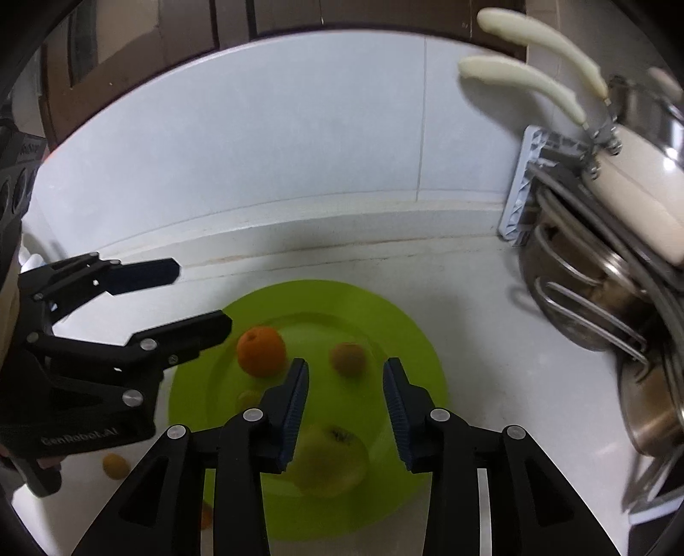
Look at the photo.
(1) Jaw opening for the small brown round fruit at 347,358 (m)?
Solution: roughly 0.028 metres
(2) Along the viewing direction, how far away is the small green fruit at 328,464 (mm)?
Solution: roughly 120 millimetres
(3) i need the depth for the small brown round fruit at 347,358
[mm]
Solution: roughly 192 millimetres
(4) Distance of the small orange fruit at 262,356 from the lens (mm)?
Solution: roughly 181 millimetres
